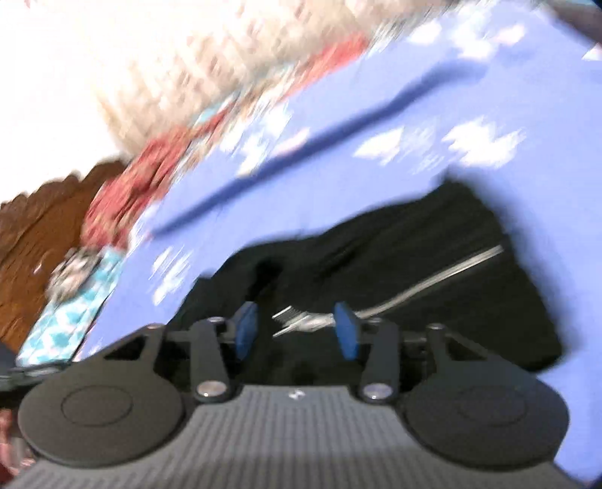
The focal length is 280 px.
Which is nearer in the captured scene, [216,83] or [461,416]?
[461,416]

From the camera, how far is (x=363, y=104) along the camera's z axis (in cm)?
51.1

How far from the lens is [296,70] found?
0.855 meters

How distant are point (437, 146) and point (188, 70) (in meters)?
1.354

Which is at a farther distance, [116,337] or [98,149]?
[98,149]

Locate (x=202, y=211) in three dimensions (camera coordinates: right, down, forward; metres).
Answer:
(-0.248, -0.082, 0.730)

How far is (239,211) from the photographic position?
601 millimetres

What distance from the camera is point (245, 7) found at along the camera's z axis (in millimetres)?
954

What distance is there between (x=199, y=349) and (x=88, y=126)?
191.8 centimetres

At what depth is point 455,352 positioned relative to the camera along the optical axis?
0.243 ft

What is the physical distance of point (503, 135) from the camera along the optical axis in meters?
0.265

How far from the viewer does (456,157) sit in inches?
11.90

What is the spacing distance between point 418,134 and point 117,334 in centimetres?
73.5

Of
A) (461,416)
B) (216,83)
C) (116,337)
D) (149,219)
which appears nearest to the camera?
(461,416)

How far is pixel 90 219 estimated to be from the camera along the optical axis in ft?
3.425

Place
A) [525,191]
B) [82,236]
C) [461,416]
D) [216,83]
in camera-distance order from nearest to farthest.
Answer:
[461,416] < [525,191] < [82,236] < [216,83]

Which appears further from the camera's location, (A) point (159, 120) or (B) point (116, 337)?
(A) point (159, 120)

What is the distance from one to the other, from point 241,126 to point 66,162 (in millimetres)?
1231

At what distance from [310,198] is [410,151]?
0.591 ft

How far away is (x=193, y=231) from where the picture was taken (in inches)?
27.44

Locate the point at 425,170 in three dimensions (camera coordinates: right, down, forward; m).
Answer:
(0.168, -0.092, 0.325)

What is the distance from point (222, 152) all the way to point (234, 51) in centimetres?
77.1

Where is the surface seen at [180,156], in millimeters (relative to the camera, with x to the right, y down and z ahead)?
(-425, -320, 950)
